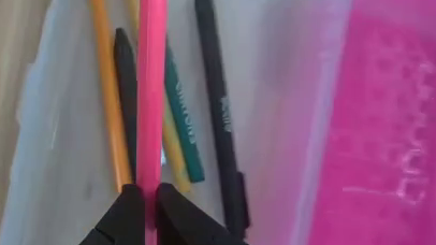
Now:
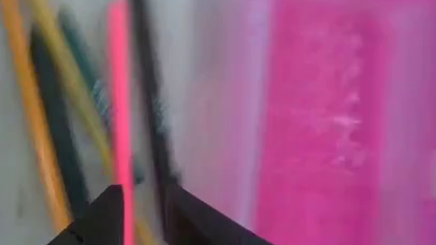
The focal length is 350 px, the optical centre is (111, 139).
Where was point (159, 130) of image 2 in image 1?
[225, 129]
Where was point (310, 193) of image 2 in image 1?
[367, 213]
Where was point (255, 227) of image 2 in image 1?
[307, 238]
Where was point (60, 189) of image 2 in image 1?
[128, 176]
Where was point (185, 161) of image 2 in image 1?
[245, 165]
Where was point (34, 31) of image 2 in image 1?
[120, 31]
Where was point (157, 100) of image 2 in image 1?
[225, 104]
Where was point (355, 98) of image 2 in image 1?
[422, 124]
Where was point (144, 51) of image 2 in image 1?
[217, 57]
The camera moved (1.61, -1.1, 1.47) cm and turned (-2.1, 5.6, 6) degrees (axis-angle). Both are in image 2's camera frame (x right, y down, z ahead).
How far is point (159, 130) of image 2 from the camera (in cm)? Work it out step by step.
Same point in image 1: (225, 129)
Lens distortion: small
Without the rotation = (225, 129) rotated by (2.1, -5.6, -6) degrees = (186, 107)
Shift in x = 186 - 159 = 27 px
Pixels from centre = 186 - 111 = 75 px
Depth = (focal length * move right - pixels from centre * move ahead) / shift = (350 * 1.61 - 75 * 1.47) / 27 = (563.5 - 110.25) / 27 = 453.25 / 27 = 16.8 cm
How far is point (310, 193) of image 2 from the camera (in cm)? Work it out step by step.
Same point in image 1: (367, 213)
Lens distortion: small
Without the rotation = (367, 213) rotated by (2.1, -5.6, -6) degrees = (322, 172)
Shift in y = 172 - 193 = -21 px
Pixels from centre = 172 - 139 = 33 px
Depth = (focal length * move down - pixels from centre * move ahead) / shift = (350 * (-1.1) - 33 * 1.47) / (-21) = (-385 - 48.51) / (-21) = -433.51 / (-21) = 20.6 cm
